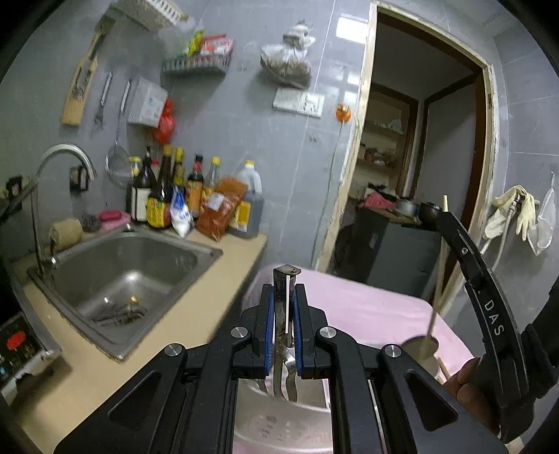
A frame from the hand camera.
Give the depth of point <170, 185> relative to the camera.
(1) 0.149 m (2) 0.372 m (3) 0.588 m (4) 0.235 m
(3) 0.588 m
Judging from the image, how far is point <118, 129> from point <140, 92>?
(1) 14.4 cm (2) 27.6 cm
(1) 14.4 cm
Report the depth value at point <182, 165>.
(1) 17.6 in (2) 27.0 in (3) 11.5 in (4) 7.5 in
(2) 27.0 in
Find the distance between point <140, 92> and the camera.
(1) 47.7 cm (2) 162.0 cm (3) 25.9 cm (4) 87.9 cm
(1) 47.7 cm
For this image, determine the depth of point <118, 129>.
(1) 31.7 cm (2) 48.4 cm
(2) 48.4 cm
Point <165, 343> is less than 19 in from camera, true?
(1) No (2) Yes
(2) Yes
